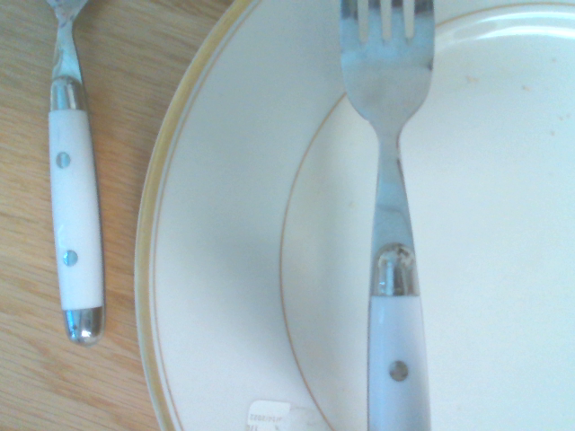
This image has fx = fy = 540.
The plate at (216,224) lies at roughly 18 centimeters from the camera.
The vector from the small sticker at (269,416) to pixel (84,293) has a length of 7 centimeters.
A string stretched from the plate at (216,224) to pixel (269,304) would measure 3 centimeters.
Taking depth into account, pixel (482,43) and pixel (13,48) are 17 centimeters apart.
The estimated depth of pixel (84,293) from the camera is 18 centimeters.
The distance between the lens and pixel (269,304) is 18 centimeters.
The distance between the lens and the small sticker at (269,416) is 19 centimeters.
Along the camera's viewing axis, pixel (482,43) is 19 centimeters out.
